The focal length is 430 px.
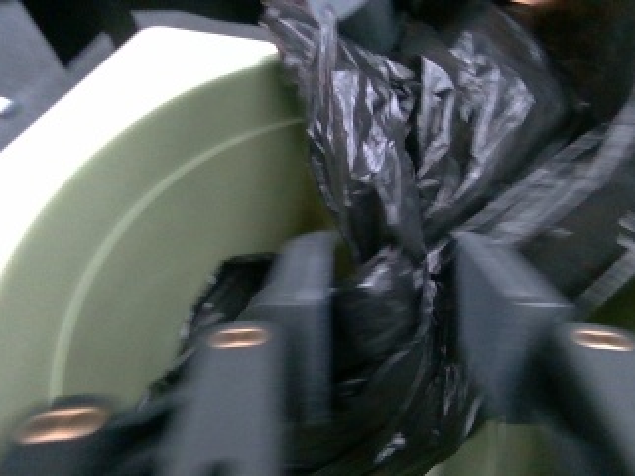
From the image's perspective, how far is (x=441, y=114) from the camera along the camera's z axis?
0.134 m

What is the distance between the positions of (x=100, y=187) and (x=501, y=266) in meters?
0.137

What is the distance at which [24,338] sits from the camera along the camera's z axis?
0.127 meters

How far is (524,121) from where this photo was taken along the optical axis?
0.448ft

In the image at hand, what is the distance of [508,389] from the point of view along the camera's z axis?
0.075m

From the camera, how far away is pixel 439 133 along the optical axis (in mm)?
132

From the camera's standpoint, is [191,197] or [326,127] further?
[191,197]

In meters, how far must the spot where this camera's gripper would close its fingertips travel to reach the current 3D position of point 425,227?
0.018

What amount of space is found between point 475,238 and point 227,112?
124 mm

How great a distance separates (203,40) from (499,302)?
1.943 feet

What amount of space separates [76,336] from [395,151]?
119 mm

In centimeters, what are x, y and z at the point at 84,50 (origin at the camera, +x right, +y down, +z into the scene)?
(-75.5, -61.2, 145.6)

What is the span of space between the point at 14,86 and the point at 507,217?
2.046 meters

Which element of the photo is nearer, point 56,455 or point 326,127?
point 56,455

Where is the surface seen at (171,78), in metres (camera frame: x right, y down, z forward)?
(-0.172, -0.190, 0.524)

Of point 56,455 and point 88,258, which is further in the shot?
point 88,258

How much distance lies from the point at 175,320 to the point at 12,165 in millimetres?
367

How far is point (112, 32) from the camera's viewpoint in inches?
58.57

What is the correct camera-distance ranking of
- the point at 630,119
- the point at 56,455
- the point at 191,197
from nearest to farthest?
the point at 56,455, the point at 630,119, the point at 191,197

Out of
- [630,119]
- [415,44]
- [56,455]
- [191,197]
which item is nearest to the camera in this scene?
[56,455]

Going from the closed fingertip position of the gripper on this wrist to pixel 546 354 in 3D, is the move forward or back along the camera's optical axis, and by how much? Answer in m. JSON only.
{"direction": "back", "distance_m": 0.044}

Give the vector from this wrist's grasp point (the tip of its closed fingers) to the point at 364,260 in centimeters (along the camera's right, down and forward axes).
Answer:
(-0.8, 0.0, 0.0)

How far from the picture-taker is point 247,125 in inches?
7.45

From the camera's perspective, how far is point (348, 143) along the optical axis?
116 mm

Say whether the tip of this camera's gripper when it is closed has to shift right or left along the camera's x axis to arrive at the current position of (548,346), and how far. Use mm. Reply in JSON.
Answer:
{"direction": "right", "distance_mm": 18}

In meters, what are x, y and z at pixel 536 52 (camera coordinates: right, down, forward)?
(0.080, -0.068, 0.149)

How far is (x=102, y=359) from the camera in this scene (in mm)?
155
